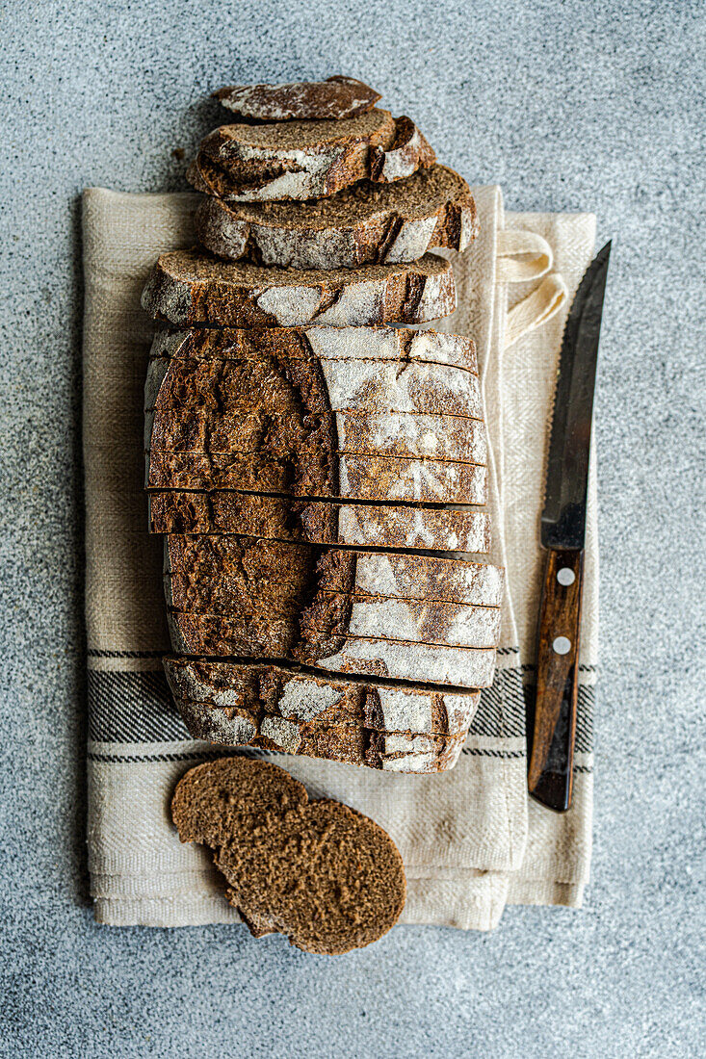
The dark rye bread slice at pixel (320, 520) sits 36.9 centimetres from the camera.
Of the bread end slice at pixel (293, 855) and the loaf of bread at pixel (320, 440), the one farther from the camera is the bread end slice.
Between the bread end slice at pixel (293, 855) and the dark rye bread slice at pixel (320, 520), the distance is 14.8 centimetres.
Comparing how far the sliced rye bread loaf at pixel (335, 570) and the bread knife at pixel (566, 548) are from the camera, the nearer is the sliced rye bread loaf.
Of point (522, 188) and point (224, 518), the one with the larger depth is point (522, 188).
A string stretched from the sliced rye bread loaf at pixel (335, 570) to the bread knife at pixel (566, 548) would measure 11.7 centimetres.
